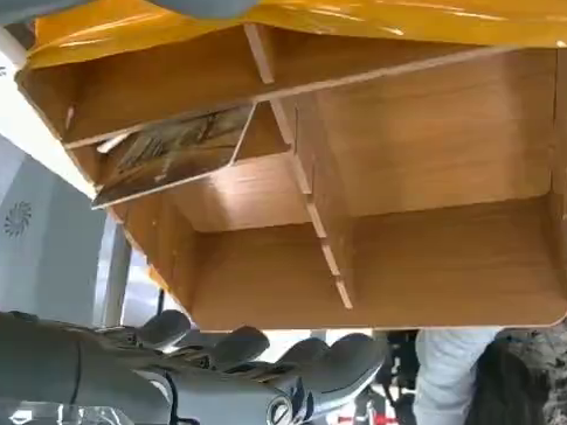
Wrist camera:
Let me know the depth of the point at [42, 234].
It's 1128 mm away.
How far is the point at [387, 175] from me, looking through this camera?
About 258 mm from the camera.
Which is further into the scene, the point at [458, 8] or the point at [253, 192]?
The more distant is the point at [253, 192].
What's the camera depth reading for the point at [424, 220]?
Somewhere near 269 mm.
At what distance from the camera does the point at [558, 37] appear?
It's 151 mm away.
